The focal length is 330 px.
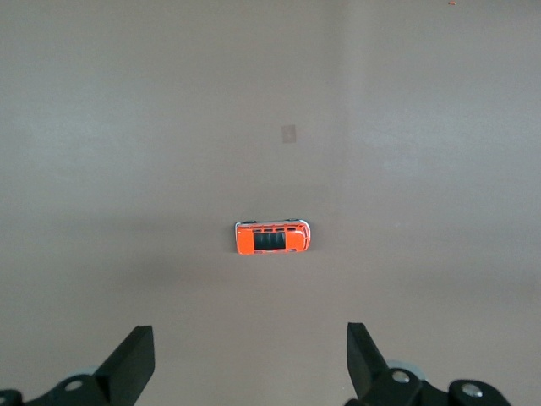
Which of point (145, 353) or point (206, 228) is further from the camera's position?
point (206, 228)

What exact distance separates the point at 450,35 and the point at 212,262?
55.3cm

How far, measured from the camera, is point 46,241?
1.891 feet

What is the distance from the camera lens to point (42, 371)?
1.979 ft

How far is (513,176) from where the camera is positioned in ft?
1.83

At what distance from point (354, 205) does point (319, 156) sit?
10.5 cm

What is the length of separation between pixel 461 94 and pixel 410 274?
0.32 metres

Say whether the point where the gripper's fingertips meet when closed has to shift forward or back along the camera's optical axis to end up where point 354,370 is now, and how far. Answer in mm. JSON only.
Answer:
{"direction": "back", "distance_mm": 31}

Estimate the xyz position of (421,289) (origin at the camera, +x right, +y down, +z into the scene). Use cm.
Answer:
(26.5, 14.8, 58.3)

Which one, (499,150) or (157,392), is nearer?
(499,150)

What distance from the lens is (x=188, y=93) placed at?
54.8 centimetres

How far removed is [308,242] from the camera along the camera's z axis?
1.780 ft

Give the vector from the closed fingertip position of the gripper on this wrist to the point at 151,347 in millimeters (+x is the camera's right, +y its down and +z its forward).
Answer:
(-50, 7, -3)

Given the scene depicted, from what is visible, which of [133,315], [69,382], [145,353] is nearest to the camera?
[69,382]

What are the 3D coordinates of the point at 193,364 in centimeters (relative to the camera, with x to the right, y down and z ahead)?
(-14.8, 29.1, 60.2)

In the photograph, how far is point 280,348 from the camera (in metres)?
0.60

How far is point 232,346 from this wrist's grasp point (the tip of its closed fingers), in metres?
0.48

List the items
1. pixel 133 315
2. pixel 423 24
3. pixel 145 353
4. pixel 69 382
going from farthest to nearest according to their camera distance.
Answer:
pixel 133 315 → pixel 423 24 → pixel 145 353 → pixel 69 382

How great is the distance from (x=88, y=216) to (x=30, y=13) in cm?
34.4

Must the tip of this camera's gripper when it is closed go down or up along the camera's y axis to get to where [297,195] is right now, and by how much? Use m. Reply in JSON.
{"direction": "up", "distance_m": 0.081}

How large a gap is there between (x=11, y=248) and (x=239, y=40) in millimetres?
540

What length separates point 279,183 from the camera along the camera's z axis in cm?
56.4

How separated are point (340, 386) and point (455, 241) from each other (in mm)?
337

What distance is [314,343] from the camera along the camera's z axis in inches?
23.47

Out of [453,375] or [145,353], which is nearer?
[145,353]

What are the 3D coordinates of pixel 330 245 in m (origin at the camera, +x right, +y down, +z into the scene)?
(0.101, 0.068, 0.576)

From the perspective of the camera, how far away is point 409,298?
585 millimetres
